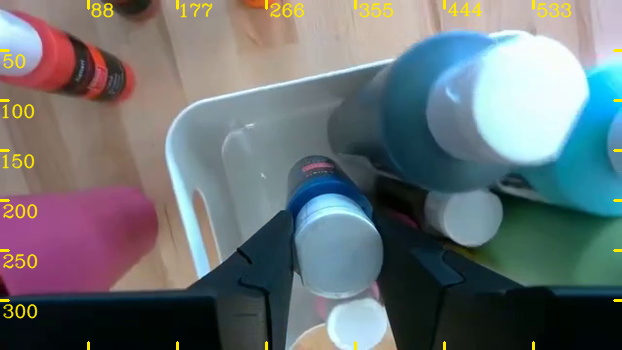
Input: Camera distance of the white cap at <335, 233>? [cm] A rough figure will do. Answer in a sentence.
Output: It's about 9 centimetres away.
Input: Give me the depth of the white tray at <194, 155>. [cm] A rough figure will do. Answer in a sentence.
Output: The depth is 17 centimetres.
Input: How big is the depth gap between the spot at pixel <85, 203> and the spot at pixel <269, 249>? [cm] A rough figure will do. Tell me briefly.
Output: 9 centimetres.
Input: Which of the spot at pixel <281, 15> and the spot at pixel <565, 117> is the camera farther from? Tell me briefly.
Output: Probably the spot at pixel <281, 15>.
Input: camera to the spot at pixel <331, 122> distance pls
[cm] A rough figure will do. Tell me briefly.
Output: About 21 centimetres from the camera.
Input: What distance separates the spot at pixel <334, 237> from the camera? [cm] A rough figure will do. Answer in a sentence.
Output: That's 9 centimetres.
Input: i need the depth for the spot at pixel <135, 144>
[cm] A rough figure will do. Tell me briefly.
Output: Maybe 22 centimetres.
